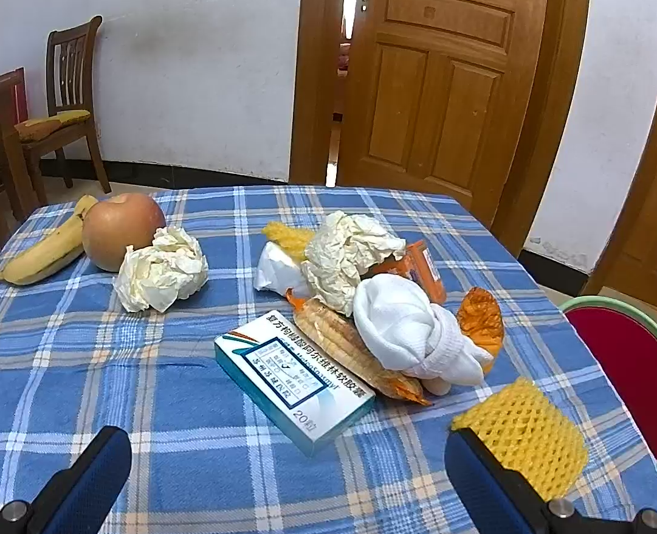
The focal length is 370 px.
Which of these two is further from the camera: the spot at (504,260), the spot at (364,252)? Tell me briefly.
the spot at (504,260)
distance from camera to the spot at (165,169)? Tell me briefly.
About 163.4 cm.
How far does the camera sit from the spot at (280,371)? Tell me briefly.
About 20.1 cm.
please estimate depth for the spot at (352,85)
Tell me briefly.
157.6 cm from the camera.
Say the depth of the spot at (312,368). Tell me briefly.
Maybe 20.6 cm.
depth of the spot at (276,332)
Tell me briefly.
Somewhere near 22.6 cm.
